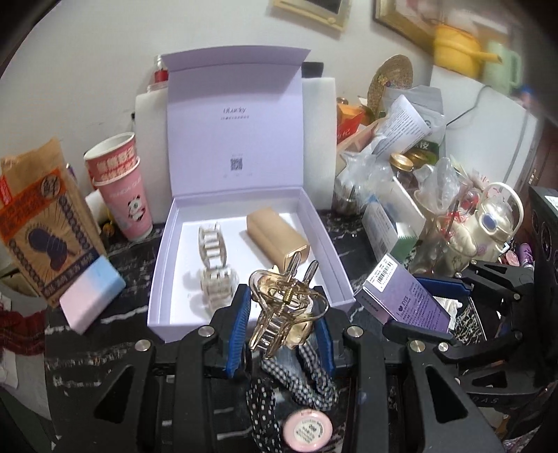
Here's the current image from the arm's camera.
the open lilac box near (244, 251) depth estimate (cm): 32.8
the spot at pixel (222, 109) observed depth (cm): 29.1
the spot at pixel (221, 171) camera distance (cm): 32.9
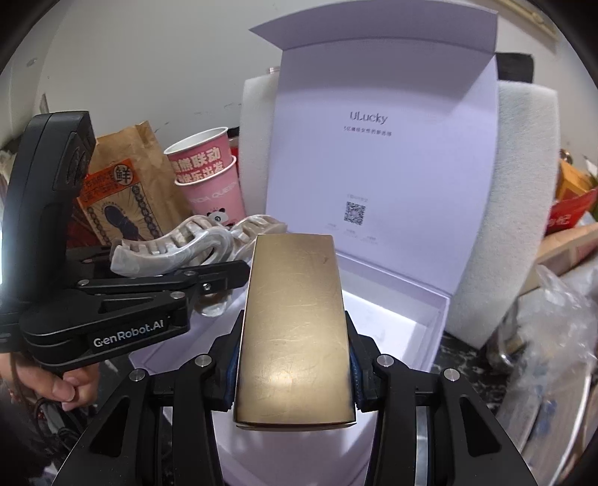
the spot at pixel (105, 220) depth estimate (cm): 27.7
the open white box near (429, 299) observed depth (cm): 18.7
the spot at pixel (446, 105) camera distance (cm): 12.3
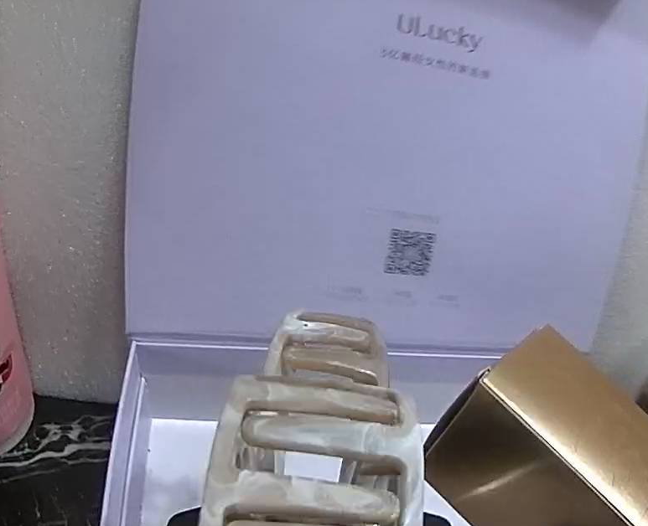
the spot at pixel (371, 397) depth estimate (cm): 8.8
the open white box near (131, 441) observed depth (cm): 18.8
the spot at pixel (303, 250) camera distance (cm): 20.2
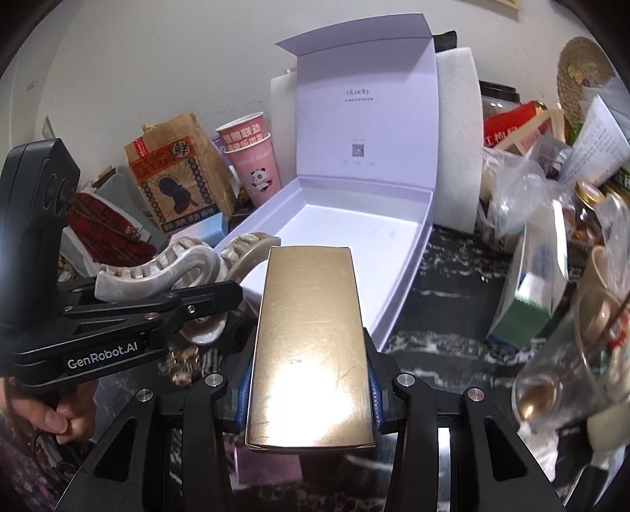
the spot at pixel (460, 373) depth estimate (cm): 17.5
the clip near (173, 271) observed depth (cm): 11.9
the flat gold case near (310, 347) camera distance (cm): 9.1
